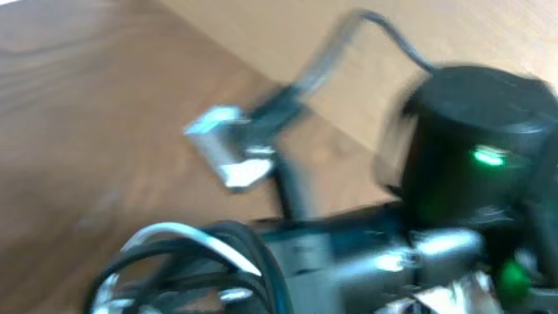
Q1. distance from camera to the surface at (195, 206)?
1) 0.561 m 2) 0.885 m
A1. 1

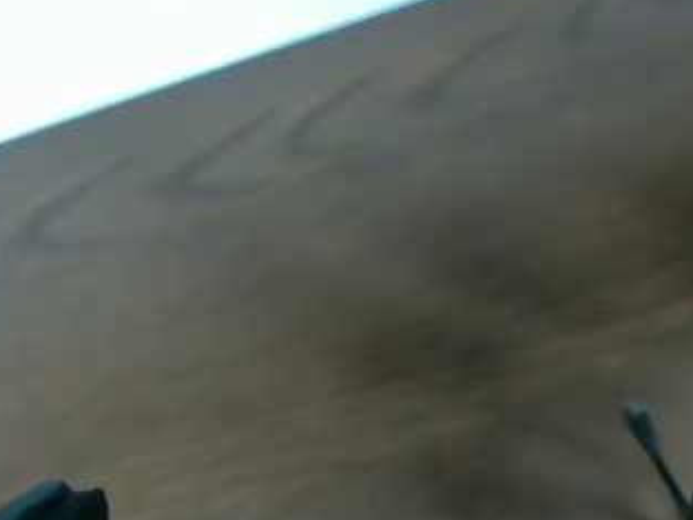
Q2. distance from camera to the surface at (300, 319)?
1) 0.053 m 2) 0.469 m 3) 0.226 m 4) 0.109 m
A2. 2

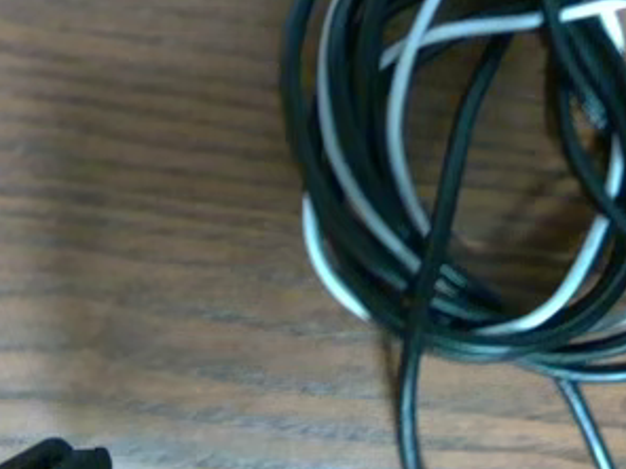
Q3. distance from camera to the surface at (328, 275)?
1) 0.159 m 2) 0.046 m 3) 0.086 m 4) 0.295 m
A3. 1

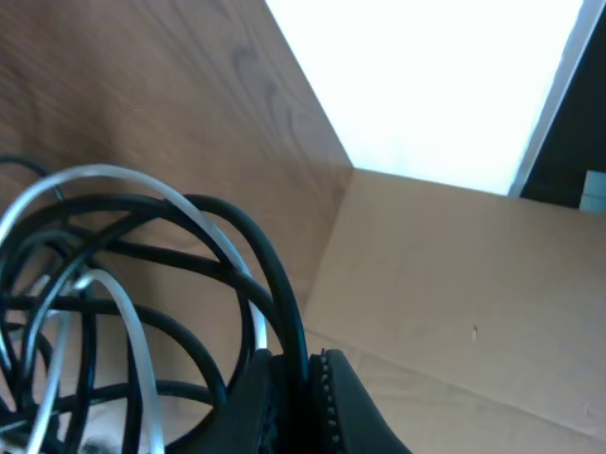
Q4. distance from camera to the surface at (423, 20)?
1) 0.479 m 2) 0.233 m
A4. 1

